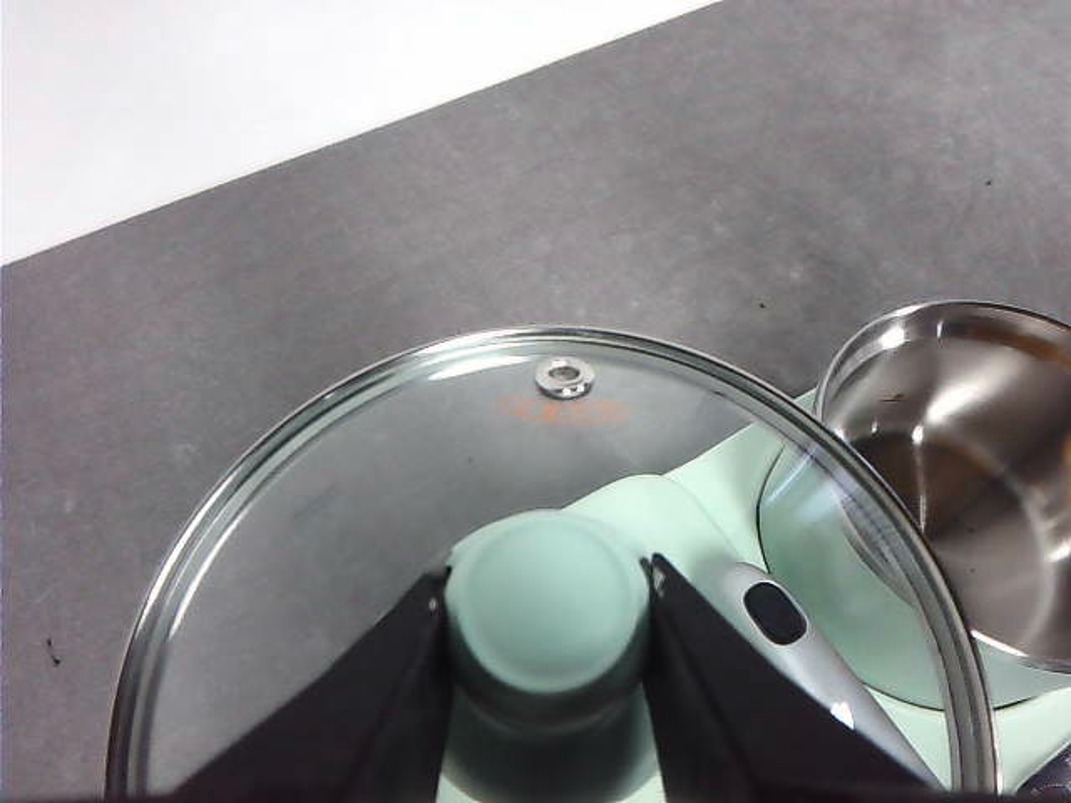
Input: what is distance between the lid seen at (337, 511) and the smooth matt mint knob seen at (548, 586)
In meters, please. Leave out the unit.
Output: 0.069
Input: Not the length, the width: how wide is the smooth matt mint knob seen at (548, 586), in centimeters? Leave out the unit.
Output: 2.6
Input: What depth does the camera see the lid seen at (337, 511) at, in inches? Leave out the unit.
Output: 6.2
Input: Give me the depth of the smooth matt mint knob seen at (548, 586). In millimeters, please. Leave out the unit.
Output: 105
